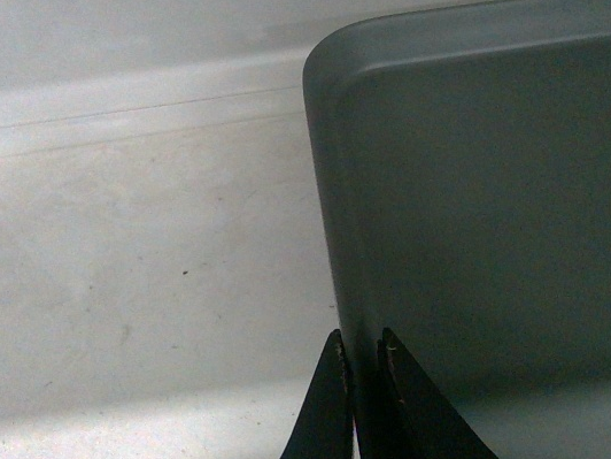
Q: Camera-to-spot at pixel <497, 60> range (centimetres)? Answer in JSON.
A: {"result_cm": 17.5}
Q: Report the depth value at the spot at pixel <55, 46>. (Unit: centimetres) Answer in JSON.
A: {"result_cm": 32.1}
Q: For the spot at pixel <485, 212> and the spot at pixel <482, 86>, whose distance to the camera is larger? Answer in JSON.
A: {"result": "spot at pixel <482, 86>"}
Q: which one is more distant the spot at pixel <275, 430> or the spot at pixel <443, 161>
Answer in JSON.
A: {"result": "spot at pixel <275, 430>"}
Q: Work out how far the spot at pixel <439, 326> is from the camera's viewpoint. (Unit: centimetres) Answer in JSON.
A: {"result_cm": 10.9}
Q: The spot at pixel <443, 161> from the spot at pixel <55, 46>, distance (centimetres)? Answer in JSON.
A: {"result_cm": 29.4}
